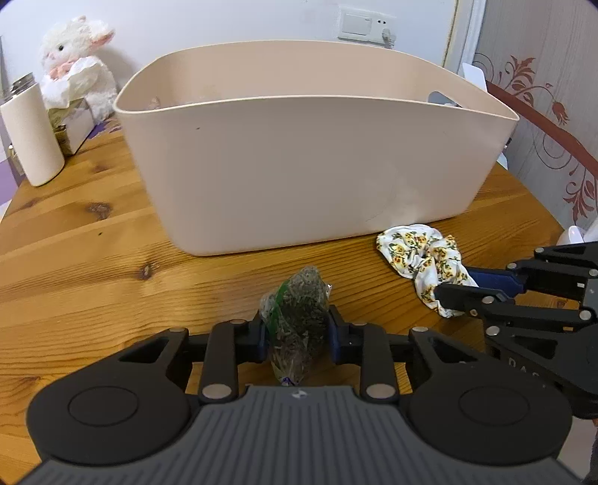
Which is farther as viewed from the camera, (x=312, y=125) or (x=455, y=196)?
(x=455, y=196)

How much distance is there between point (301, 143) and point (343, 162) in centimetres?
2.8

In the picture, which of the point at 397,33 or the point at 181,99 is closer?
the point at 181,99

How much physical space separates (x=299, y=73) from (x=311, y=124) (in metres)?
0.210

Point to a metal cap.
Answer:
[23,84]

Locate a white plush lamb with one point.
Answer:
(77, 52)

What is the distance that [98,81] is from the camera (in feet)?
1.112

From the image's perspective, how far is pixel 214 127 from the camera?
11.3cm

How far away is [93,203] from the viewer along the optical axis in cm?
23.7

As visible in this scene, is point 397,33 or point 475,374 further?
point 397,33

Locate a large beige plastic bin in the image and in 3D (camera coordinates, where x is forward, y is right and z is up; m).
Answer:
[299,160], at (0.140, -0.001, 0.042)

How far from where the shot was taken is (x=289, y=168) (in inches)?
5.62

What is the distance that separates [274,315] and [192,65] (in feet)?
0.877

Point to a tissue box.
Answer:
(73, 127)

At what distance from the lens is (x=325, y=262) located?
20.7 cm

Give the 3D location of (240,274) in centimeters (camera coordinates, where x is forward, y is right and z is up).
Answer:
(19.5, -4.3, -2.2)

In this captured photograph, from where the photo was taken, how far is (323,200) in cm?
17.0

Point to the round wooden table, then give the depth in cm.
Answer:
[75, 239], 20.4 cm

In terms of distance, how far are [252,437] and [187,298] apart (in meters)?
0.150

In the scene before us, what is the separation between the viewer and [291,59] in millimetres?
265

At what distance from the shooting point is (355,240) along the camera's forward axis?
0.223 m

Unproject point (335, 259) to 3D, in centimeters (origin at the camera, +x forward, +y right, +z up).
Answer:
(20.9, 2.6, -1.3)
